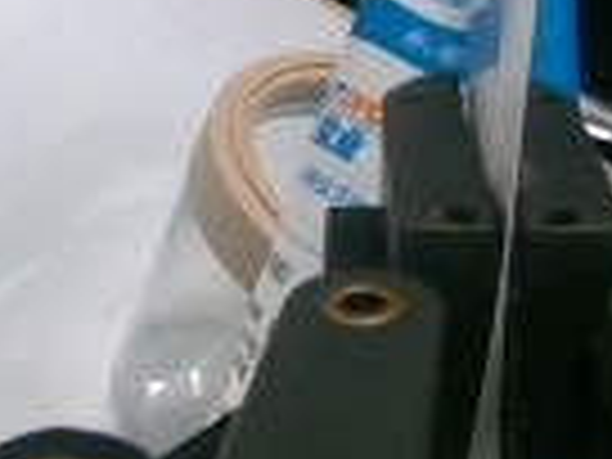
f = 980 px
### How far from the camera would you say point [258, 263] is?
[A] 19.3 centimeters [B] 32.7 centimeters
A

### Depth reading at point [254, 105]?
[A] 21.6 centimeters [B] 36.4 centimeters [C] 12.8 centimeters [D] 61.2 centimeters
A

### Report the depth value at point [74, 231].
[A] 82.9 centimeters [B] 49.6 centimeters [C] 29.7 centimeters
C

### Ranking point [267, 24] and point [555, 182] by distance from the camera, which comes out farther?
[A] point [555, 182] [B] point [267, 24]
B

